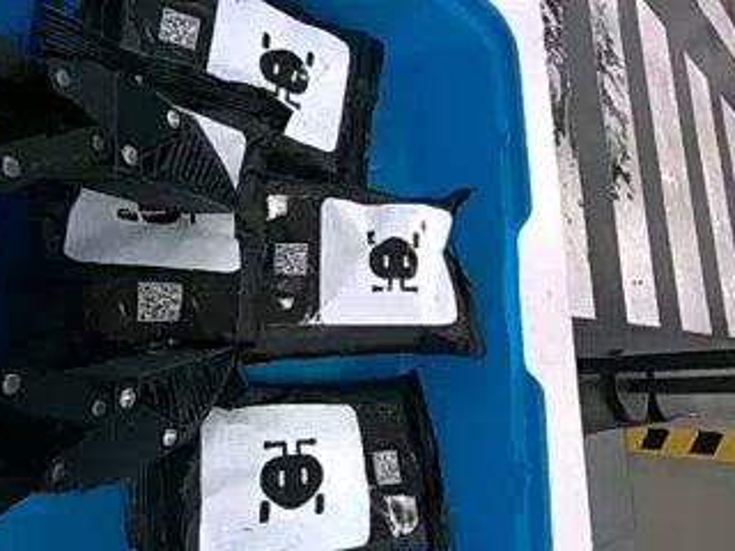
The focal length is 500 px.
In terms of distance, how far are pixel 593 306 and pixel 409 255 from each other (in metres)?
1.916

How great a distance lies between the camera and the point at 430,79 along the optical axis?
287 mm

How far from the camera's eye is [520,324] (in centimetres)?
24.8

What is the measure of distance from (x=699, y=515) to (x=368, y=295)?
2211mm

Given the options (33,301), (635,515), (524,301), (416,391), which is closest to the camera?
(33,301)

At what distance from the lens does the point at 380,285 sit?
21.9 cm

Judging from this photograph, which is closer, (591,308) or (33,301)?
(33,301)

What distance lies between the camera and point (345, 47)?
0.246 m

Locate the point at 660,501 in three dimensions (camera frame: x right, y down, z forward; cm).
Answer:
(116.4, 90.1, 191.2)

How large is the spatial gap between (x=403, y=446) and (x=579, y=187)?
2044mm

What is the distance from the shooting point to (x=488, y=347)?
0.812 feet

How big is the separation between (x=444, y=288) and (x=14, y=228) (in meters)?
0.166

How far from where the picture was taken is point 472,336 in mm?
238

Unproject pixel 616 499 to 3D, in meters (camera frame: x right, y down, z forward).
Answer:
(0.919, 0.827, 1.785)

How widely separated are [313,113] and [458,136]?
0.303 feet

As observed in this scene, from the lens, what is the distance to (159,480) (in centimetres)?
18.1

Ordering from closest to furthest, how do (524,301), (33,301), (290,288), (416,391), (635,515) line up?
(33,301) → (290,288) → (416,391) → (524,301) → (635,515)

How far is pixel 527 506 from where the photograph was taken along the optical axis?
8.80 inches

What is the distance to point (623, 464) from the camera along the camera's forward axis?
1863mm

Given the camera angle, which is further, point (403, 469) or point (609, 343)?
point (609, 343)

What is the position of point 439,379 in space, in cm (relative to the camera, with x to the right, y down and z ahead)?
(3.8, 5.5, 26.1)

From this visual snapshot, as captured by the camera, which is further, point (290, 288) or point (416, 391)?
point (416, 391)

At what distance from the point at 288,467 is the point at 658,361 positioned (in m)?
1.370
